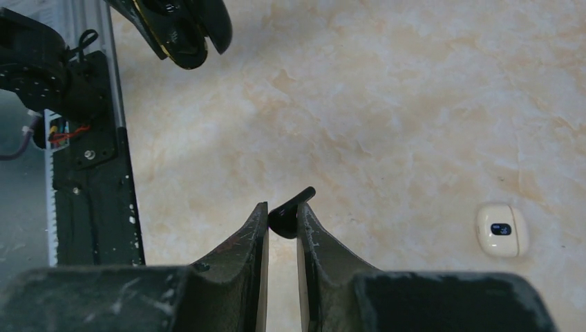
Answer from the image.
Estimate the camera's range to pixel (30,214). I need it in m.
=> 0.42
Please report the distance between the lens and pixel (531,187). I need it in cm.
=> 33
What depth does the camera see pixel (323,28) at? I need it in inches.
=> 17
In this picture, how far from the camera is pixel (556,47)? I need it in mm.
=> 367
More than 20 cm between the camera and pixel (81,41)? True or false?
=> True
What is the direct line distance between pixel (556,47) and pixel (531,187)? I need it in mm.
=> 187
